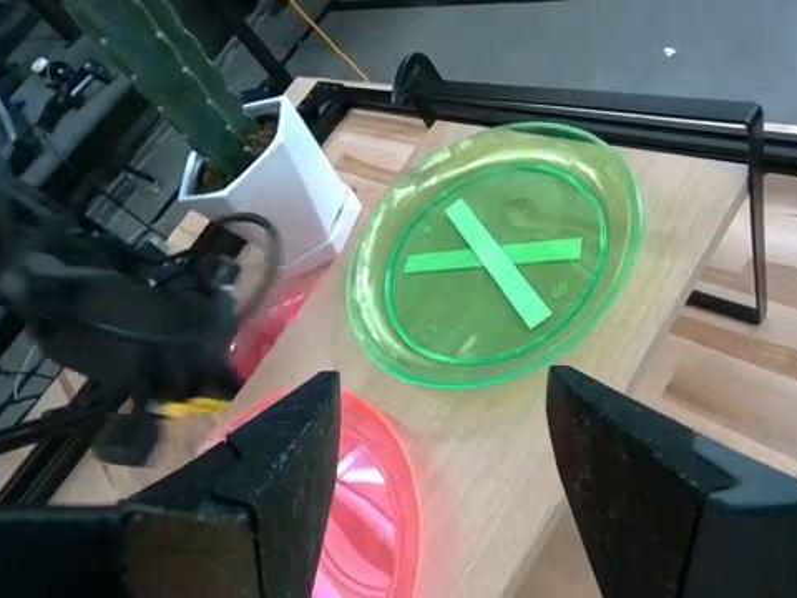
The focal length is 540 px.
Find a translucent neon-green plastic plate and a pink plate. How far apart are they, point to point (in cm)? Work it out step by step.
Translucent neon-green plastic plate: pixel (495, 256), depth ≈ 28.3 cm
Pink plate: pixel (367, 567), depth ≈ 23.3 cm
Gap in the image plane ≈ 15.3 cm
Depth gap = 28.3 - 23.3 = 5.0 cm
Distance = sqrt(gap in the image plane^2 + depth gap^2) = sqrt(15.3^2 + 5.0^2) = 16.1 cm
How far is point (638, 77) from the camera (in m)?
1.685
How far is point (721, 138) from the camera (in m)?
0.229
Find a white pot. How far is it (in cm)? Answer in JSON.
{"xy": [289, 188], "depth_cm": 51.2}
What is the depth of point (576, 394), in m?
0.090
